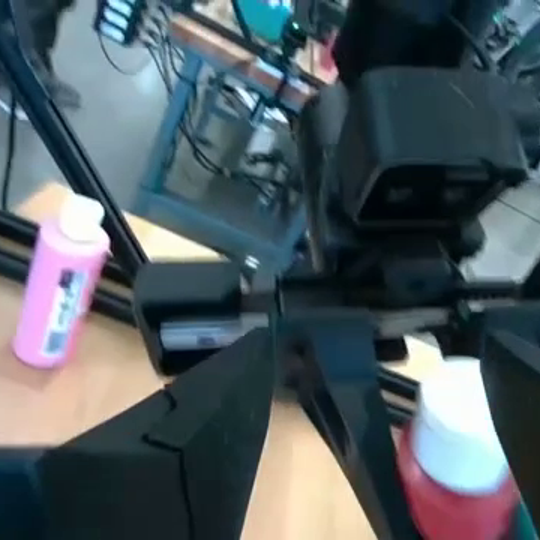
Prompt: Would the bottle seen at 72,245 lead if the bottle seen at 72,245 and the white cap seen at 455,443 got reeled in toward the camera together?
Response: no

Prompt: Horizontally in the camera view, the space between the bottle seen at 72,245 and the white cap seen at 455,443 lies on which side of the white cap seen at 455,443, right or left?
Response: left

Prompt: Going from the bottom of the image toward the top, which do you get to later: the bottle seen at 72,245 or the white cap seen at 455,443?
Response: the bottle

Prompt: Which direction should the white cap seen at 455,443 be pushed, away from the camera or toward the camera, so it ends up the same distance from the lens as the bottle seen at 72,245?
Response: away from the camera

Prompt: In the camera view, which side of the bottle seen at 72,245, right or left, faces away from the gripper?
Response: left

